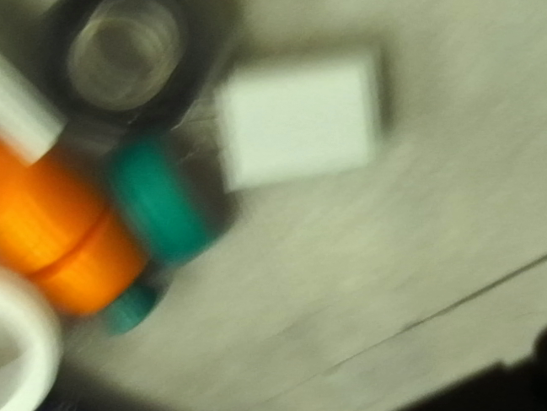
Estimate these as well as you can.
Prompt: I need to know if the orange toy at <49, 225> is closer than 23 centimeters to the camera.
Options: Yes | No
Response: No

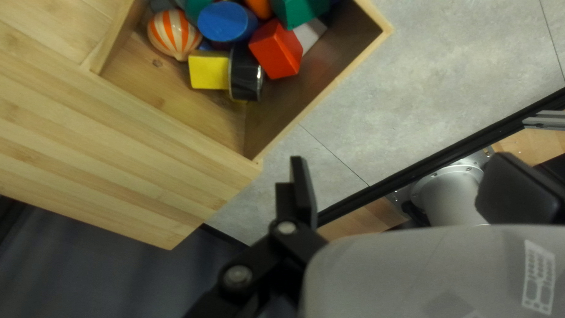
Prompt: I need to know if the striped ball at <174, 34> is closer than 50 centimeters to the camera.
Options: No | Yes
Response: Yes

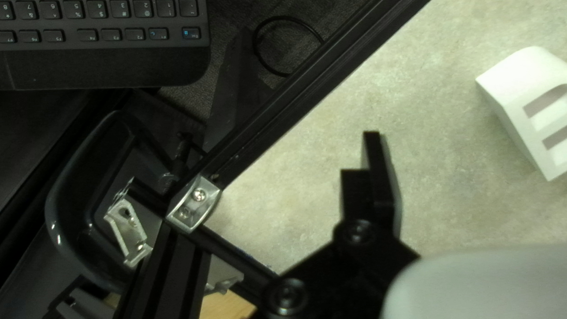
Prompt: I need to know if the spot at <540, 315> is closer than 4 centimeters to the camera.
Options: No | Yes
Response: No

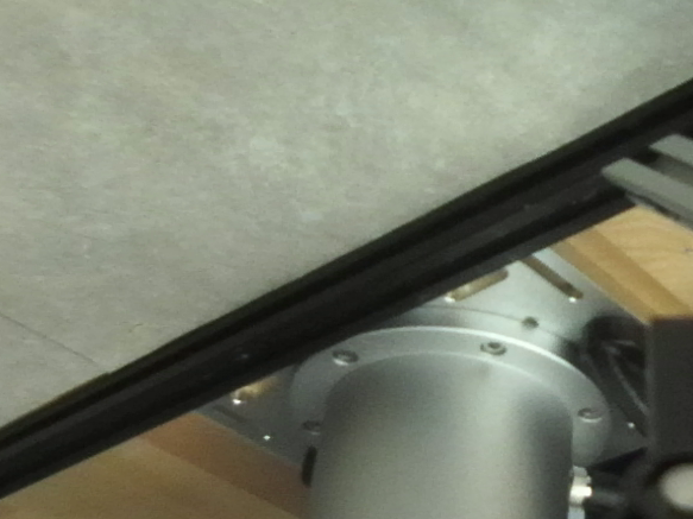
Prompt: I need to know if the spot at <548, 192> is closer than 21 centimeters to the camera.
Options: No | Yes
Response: No

